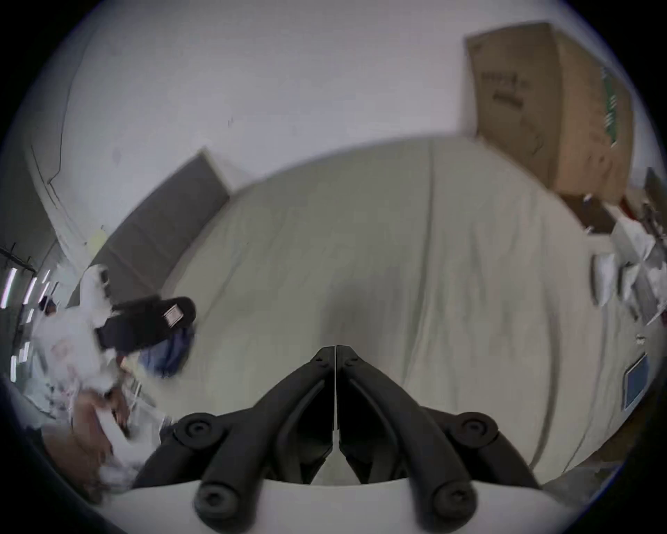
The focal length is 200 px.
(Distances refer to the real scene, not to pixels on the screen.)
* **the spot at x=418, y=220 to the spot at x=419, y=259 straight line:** 10.9 centimeters
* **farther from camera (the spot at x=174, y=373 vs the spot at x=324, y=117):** the spot at x=324, y=117
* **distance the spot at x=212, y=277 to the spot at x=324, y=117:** 87.6 centimeters
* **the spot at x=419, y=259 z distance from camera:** 32.9 centimeters
